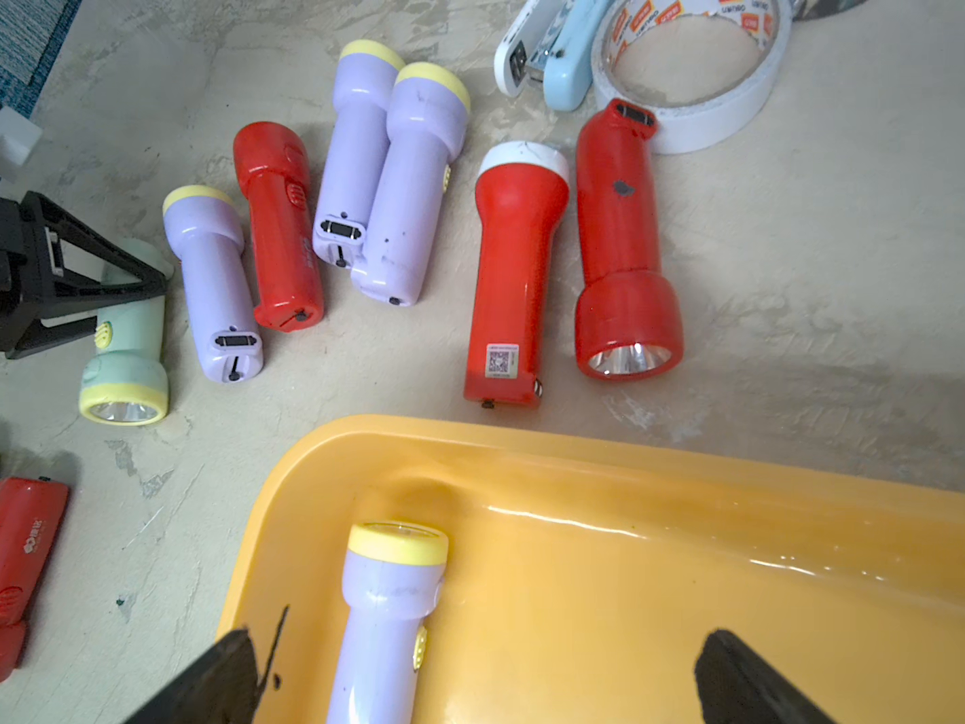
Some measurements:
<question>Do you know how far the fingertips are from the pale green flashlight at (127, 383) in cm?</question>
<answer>31</answer>
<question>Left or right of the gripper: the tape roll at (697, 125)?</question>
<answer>right</answer>
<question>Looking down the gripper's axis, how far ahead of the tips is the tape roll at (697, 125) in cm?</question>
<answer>20</answer>
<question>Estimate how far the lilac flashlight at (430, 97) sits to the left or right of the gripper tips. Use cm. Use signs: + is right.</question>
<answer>-3</answer>
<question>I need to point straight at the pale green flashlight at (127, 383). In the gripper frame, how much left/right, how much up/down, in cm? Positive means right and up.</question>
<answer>[-23, -3]</answer>
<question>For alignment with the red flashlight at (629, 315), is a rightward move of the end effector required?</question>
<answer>yes</answer>
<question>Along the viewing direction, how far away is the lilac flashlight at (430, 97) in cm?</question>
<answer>25</answer>
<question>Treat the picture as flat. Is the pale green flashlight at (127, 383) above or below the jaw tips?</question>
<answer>above</answer>
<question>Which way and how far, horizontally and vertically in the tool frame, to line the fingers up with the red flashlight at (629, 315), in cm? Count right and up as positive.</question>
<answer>[6, 3]</answer>
